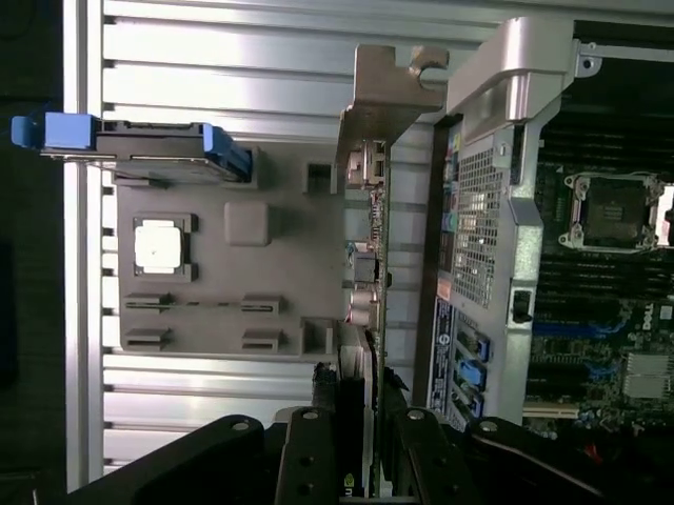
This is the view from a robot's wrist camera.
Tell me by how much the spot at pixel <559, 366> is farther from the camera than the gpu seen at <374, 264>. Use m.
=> 0.272
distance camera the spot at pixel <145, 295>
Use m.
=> 0.393
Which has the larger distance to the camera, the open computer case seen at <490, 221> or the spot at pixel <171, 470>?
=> open computer case seen at <490, 221>
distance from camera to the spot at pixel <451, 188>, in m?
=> 0.371
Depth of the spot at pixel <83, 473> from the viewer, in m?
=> 0.428
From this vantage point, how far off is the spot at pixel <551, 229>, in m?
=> 0.396
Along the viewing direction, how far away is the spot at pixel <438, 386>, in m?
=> 0.409
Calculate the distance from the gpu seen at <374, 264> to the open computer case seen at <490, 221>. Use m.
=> 0.174
